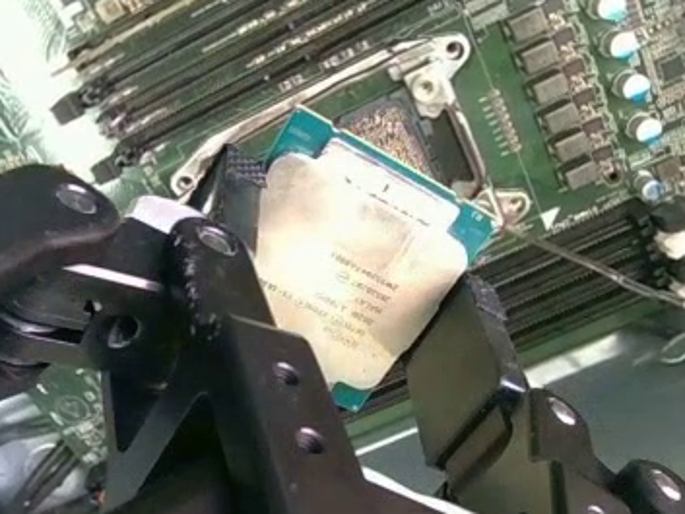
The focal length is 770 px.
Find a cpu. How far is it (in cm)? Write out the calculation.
Position in the image: (359, 270)
Opposite edges: (262, 188), (428, 319)
Apparent span = sqrt((428 - 262)^2 + (319 - 188)^2) = 211 px
Physical span: about 4.3 cm
Distance = focal length * physical span / apparent span = 770 * 4.3 / 211 = 15.7 cm
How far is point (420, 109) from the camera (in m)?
0.240
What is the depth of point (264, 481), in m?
0.074
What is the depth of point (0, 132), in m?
0.244
